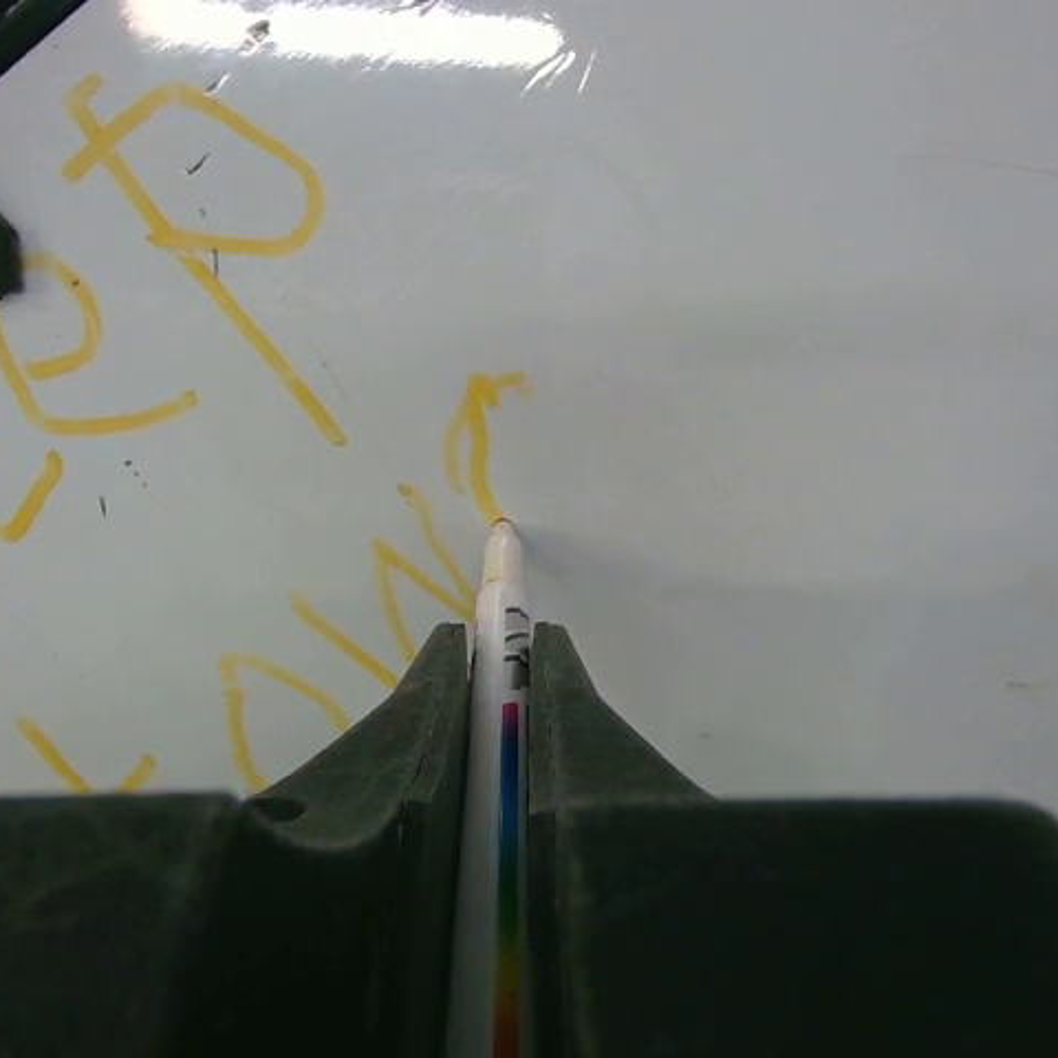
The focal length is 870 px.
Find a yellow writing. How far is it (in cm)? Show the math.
Pixel: (100, 153)
Opposite edges: (194, 280), (310, 164)
Apparent span = √((310 - 194)² + (280 - 164)²) = 164 px
Actual span ≈ 3.2 cm
Distance from the camera = focal length · actual span / apparent span = 870 · 3.2 / 164 = 17.0 cm
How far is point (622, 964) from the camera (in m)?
0.03
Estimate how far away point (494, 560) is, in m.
0.18
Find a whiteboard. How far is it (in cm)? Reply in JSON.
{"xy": [818, 318], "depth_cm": 19.6}
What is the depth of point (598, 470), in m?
0.20
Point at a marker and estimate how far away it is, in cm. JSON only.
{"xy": [486, 970], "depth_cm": 8.6}
